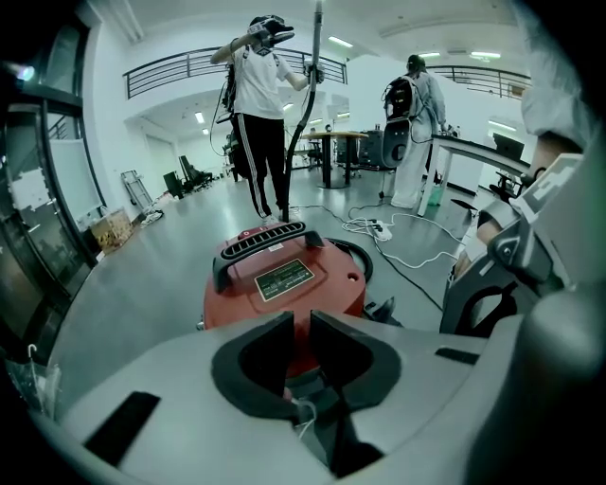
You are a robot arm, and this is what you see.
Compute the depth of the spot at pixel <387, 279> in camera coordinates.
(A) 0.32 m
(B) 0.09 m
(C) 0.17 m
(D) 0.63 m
(D) 0.63 m
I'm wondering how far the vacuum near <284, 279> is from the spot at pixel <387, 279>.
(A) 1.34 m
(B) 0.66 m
(B) 0.66 m
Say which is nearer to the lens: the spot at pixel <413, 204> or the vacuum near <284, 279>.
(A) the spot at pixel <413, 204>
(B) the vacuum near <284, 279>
(B) the vacuum near <284, 279>
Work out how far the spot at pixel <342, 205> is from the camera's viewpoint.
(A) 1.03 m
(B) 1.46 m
(B) 1.46 m
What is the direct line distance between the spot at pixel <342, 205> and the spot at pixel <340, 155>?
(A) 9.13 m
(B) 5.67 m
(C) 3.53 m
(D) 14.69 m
(C) 3.53 m
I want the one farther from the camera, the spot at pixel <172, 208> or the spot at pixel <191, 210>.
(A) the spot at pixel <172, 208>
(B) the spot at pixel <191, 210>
(A) the spot at pixel <172, 208>
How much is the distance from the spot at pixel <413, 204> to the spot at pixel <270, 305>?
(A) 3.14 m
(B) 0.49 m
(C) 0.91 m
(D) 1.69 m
(D) 1.69 m
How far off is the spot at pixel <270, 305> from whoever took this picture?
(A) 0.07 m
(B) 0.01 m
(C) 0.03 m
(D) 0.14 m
(D) 0.14 m
